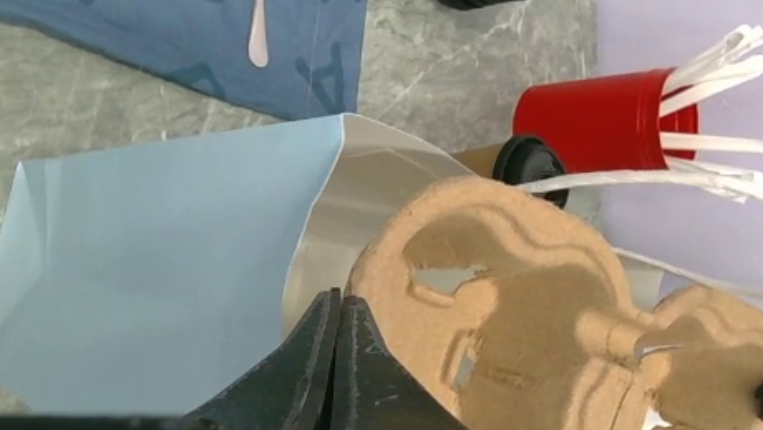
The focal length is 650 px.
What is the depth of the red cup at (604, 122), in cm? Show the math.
Actual span ≈ 9.5 cm
Edges: (600, 77), (610, 170)
Span in the image = √((610 − 600)² + (170 − 77)²) = 94 px
Distance = focal length × actual span ÷ span in the image = 650 × 9.5 ÷ 94 = 65.7 cm
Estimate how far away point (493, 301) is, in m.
0.21
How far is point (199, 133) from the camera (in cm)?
43.2
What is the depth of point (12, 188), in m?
0.35
